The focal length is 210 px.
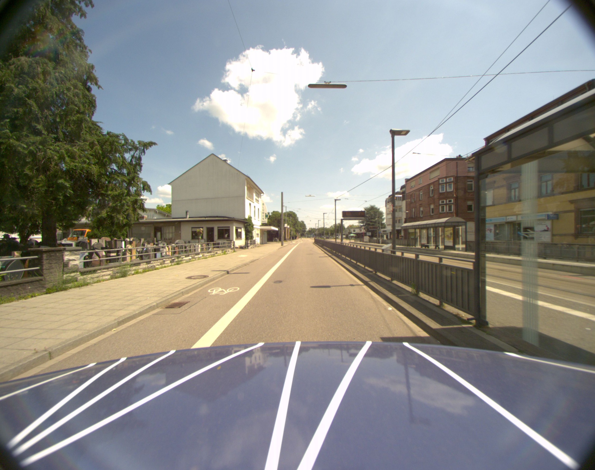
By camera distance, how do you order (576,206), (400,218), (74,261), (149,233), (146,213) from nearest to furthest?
(74,261) → (146,213) → (576,206) → (149,233) → (400,218)

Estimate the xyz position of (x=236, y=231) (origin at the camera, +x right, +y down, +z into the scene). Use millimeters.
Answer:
(-7906, -765, 26646)

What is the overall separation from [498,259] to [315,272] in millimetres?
11477

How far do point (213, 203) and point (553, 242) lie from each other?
3892 centimetres

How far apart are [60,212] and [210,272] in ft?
22.2

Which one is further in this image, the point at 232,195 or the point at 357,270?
the point at 232,195

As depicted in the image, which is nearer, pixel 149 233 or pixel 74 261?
pixel 74 261

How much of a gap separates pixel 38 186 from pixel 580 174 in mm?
14722

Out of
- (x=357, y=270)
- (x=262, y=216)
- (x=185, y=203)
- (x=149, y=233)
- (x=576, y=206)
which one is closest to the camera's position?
(x=357, y=270)

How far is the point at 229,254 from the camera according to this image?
58.8 feet

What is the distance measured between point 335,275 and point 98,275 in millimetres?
8138

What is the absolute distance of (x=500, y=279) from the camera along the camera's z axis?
27.3 ft

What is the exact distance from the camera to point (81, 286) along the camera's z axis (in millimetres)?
6002

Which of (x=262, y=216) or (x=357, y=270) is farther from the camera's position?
(x=262, y=216)

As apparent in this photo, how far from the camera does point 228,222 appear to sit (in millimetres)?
24979

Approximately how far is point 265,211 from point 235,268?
98.8 feet

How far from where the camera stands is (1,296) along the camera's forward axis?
4461 millimetres

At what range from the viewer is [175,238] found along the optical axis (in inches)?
1093

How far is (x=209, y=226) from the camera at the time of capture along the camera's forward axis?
83.4 ft

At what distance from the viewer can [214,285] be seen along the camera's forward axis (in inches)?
301

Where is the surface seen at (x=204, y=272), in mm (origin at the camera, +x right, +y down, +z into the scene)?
(-4273, 1613, 9452)

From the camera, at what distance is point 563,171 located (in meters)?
3.02

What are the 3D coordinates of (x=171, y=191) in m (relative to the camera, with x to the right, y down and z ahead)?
(-19.98, -7.16, 32.78)
